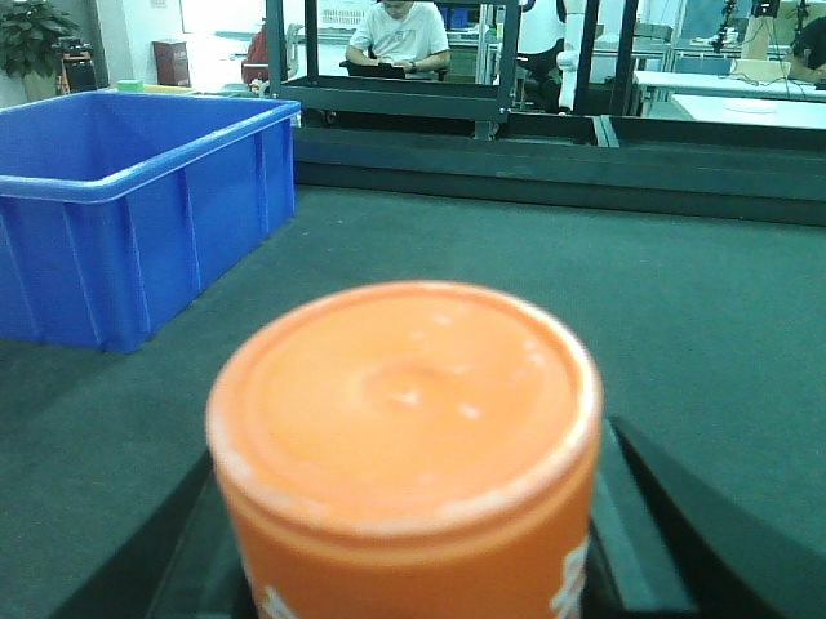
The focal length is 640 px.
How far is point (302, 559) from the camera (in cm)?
6.9
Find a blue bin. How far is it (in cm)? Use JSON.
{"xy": [130, 194], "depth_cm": 57.6}
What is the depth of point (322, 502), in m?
0.069
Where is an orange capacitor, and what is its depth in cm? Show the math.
Pixel: (407, 401)
Edge pixels: (211, 450), (599, 450)
Size in pixels = 599 - 211 = 388 px
Actual size ≈ 4.7 cm
Distance = focal length × actual size / size in pixels = 640 × 4.7 / 388 = 7.8 cm
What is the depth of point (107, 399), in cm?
55.0
